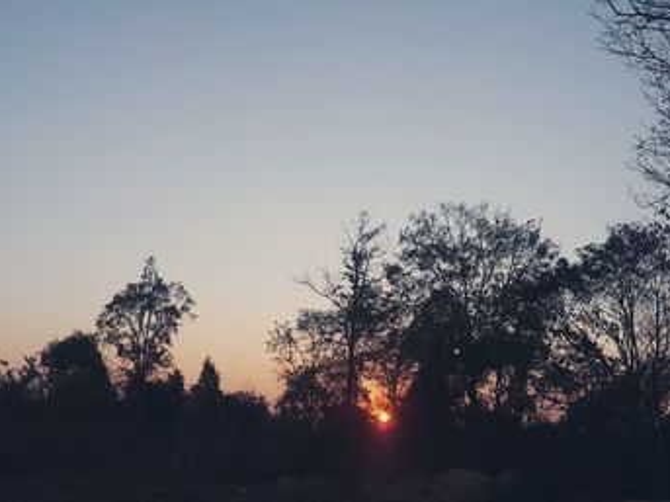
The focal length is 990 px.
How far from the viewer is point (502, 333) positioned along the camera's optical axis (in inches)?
1597

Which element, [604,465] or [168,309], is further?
[168,309]

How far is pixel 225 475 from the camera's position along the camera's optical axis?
108 ft

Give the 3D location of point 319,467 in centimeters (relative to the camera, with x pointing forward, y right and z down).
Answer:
(3356, -55, 735)

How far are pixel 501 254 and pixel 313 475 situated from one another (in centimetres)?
1411

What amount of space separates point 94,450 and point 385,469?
31.7 ft

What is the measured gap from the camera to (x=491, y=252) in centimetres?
4148

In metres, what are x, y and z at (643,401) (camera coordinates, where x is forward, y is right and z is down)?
(41.40, 12.60, 6.16)

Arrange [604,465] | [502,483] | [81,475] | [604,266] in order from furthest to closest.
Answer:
[604,266]
[604,465]
[81,475]
[502,483]

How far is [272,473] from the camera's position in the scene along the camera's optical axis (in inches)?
1313

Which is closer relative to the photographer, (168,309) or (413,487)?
(413,487)

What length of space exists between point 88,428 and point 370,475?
10.1 metres

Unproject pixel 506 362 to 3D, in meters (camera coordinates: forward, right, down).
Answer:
(40.45, 6.90, 4.49)

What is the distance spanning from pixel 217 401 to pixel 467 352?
17.1 m

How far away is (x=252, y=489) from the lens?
29.0 metres

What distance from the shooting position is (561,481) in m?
27.5

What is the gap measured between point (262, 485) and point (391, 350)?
9.89 meters

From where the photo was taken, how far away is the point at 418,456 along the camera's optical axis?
32.9 metres

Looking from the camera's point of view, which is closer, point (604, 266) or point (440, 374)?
point (440, 374)

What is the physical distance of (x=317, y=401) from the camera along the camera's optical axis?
36.8 meters

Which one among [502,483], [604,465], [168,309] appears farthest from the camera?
[168,309]

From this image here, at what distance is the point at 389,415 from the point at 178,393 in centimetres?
1617

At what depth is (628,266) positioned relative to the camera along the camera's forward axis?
138 feet
